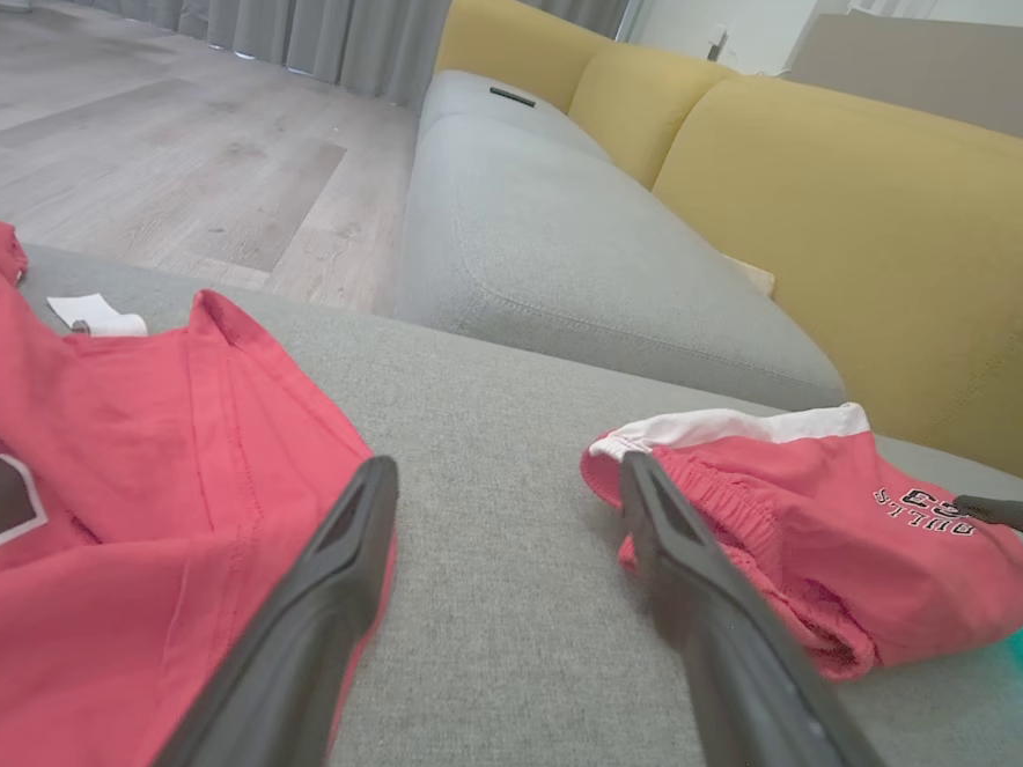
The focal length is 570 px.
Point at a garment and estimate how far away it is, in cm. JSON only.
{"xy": [892, 579], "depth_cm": 21.5}
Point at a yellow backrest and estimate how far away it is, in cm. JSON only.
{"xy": [1010, 284], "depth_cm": 62.1}
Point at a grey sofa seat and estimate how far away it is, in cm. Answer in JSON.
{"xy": [517, 708], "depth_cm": 18.0}
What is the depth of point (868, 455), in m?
0.39
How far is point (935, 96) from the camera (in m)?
1.12
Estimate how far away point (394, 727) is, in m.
0.16
